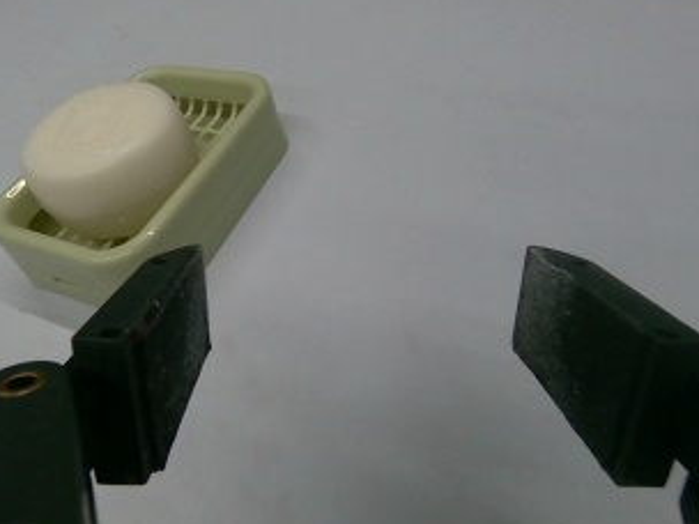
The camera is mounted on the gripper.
depth to the round white soap bar at 109,152	17.9 cm
the pale green slotted soap dish at 240,132 distance from lens	20.9 cm
true width of the round white soap bar at 109,152	6.3 cm
